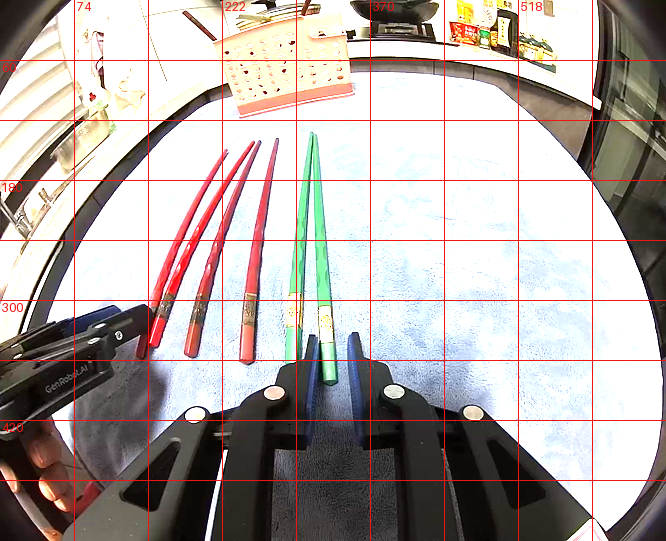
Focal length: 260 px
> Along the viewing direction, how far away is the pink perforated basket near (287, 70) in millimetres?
272
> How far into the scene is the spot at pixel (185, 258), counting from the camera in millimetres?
172
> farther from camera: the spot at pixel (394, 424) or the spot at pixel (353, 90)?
spot at pixel (353, 90)
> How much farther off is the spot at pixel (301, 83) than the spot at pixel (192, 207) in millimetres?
81
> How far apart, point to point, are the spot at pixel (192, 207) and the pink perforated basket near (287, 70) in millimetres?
245
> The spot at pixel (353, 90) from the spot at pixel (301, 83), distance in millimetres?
80
